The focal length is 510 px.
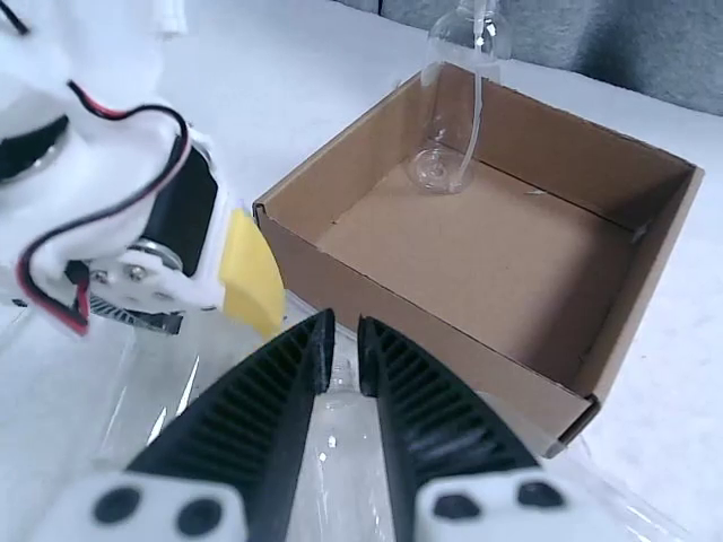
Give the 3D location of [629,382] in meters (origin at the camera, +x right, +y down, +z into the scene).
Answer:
(0.141, 0.060, 0.279)

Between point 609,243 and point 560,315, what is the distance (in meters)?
0.078

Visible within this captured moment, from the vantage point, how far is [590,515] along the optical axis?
7.5 cm

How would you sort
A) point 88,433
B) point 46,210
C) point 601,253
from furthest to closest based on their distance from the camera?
1. point 601,253
2. point 88,433
3. point 46,210

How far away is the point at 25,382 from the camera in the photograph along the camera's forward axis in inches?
10.04

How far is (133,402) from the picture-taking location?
0.840 ft

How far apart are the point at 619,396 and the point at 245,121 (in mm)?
322

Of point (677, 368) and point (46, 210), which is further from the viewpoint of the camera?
point (677, 368)

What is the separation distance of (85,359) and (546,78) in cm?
42.4

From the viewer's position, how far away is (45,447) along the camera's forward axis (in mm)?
238

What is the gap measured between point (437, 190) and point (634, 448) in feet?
0.671

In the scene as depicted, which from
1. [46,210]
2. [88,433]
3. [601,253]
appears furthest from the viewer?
[601,253]

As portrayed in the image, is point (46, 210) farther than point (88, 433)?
No

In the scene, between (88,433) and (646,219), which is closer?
(88,433)

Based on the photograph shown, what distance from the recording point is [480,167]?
1.269 feet

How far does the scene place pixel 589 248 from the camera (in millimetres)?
346

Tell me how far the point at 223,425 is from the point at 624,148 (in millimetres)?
317

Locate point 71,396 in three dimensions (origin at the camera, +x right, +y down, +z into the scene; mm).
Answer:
(-149, 62, 254)

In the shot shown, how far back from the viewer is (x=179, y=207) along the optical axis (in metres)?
0.138

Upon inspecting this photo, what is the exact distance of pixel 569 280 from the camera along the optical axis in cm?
32.8

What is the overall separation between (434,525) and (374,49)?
1.550 feet

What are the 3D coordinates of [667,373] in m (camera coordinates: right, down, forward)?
(0.164, 0.056, 0.283)

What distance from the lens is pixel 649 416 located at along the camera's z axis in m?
0.267
